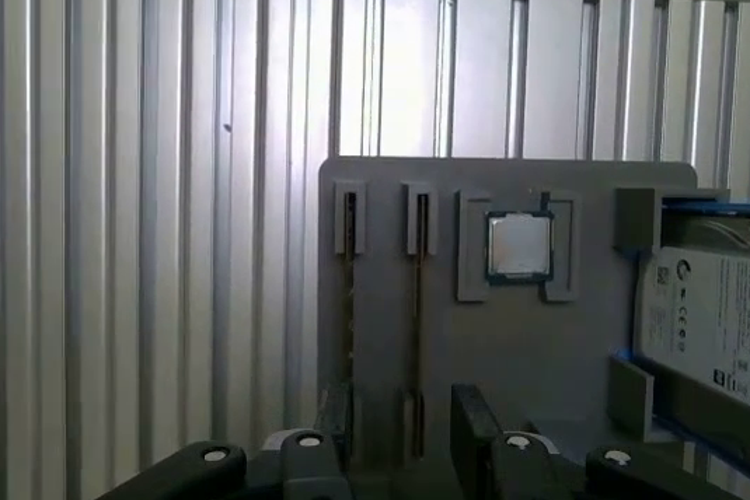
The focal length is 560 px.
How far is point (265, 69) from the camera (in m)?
0.294
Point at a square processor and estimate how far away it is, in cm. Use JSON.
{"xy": [519, 235], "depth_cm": 28.5}
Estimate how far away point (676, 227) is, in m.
0.263
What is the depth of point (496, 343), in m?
0.300
